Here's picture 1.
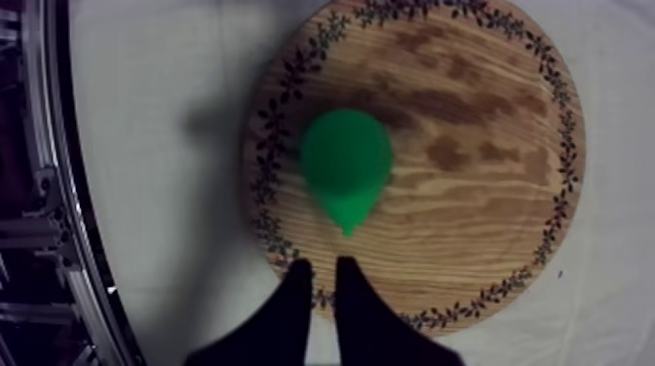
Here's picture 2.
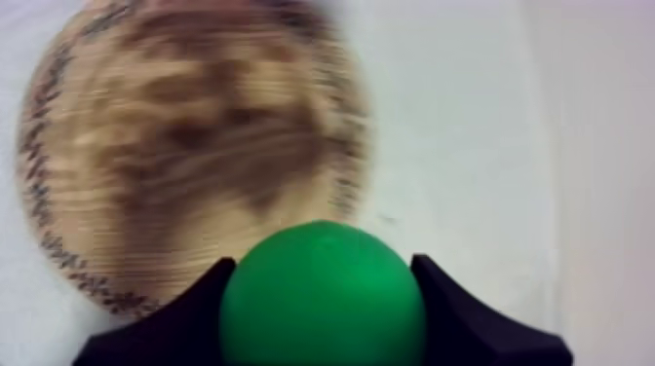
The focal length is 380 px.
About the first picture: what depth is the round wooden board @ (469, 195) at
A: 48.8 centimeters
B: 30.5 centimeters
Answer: B
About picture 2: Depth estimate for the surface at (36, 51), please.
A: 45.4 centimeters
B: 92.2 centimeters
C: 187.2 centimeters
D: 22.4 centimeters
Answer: D
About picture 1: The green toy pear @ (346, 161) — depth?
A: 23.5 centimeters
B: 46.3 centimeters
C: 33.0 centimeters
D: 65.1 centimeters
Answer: A
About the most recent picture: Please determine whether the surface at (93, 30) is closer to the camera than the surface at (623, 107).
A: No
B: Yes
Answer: B
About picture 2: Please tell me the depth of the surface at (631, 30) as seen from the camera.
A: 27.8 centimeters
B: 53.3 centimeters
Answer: A
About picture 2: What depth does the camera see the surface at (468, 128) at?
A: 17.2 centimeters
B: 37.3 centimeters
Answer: B
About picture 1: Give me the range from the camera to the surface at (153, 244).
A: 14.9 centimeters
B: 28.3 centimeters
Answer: B
